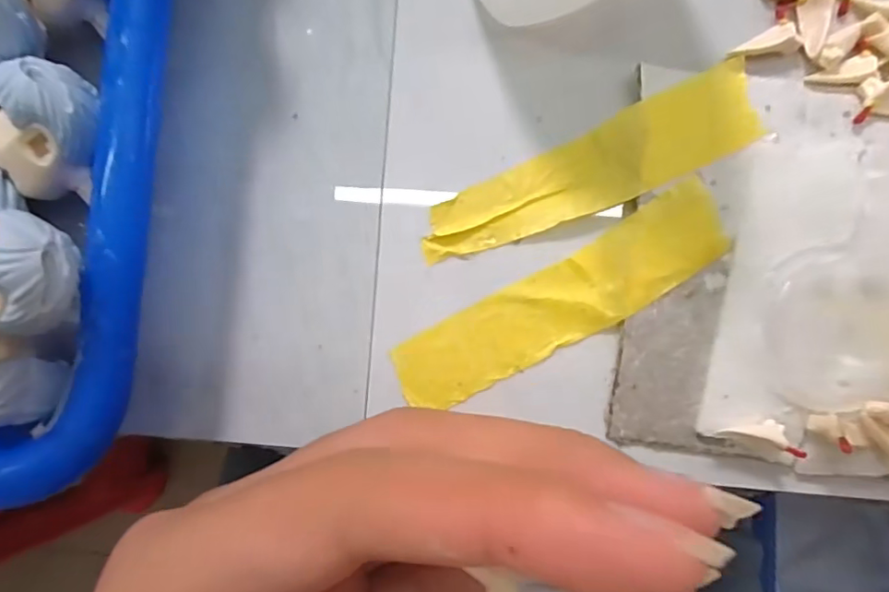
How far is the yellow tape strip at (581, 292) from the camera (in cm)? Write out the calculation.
Endpoints: (403, 395), (717, 213)
Real span ~ 8.8 cm
Span in pixels = sqrt((717 - 403)**2 + (395 - 213)**2) = 363 px
Focal length ~ 530 px
Distance = focal length * real span / span in pixels = 530 * 8.8 / 363 = 12.8 cm
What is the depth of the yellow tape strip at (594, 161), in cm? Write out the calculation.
Endpoints: (423, 252), (750, 98)
Real span ~ 8.7 cm
Span in pixels = sqrt((750 - 423)**2 + (252 - 98)**2) = 361 px
Distance = focal length * real span / span in pixels = 530 * 8.7 / 361 = 12.8 cm
